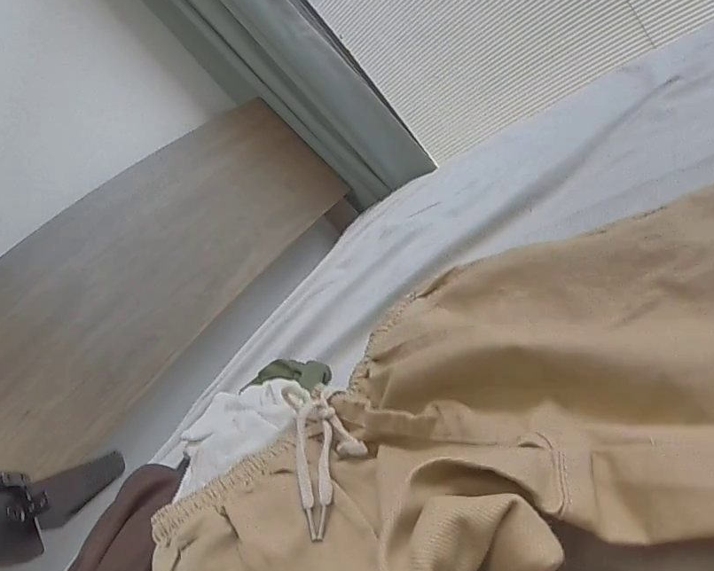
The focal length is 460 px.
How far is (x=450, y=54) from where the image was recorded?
1.117 metres

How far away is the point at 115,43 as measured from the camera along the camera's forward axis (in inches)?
46.44

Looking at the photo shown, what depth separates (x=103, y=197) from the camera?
0.986 m

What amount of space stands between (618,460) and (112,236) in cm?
106.4

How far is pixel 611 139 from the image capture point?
456 millimetres

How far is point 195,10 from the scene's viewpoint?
47.42 inches

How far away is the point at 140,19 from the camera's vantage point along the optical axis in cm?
125.6

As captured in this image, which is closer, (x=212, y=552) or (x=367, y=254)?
(x=212, y=552)

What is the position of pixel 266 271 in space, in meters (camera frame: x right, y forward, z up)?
(-0.232, 1.180, 0.037)

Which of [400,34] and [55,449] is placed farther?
[400,34]

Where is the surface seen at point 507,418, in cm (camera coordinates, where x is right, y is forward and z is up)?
(6.7, 19.3, -6.0)

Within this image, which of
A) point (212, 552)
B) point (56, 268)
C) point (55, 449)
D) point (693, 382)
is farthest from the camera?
point (56, 268)

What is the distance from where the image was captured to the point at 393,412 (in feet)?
0.890

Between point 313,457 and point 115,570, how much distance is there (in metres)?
0.241

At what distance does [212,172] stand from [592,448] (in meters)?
1.192

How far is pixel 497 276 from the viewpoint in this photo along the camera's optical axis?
335mm

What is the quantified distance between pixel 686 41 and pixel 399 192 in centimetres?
76.4

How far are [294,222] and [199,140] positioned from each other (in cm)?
33.2

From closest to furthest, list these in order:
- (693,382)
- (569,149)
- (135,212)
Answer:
(693,382) → (569,149) → (135,212)

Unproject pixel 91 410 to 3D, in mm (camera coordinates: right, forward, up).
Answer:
(-509, 802, -221)

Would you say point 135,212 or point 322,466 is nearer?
point 322,466

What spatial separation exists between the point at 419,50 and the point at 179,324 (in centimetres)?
90.6

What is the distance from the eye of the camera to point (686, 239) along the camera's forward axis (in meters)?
0.210
